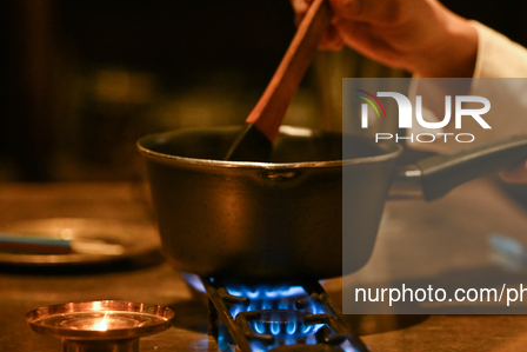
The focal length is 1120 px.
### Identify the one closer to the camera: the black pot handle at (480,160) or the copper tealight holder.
copper tealight holder

